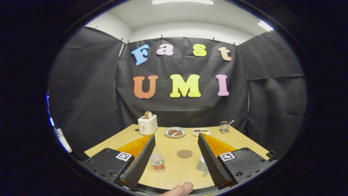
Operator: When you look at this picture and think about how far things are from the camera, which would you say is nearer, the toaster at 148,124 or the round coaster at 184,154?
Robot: The round coaster is closer to the camera.
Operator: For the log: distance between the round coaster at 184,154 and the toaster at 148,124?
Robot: I'd say 40.6 cm.
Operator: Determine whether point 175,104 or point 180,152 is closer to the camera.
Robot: That's point 180,152.
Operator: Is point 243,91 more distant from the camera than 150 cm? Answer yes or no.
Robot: No.
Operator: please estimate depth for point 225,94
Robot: It's 93.9 cm away.
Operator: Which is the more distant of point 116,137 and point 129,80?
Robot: Looks like point 129,80.
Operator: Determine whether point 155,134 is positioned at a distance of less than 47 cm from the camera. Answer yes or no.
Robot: No.
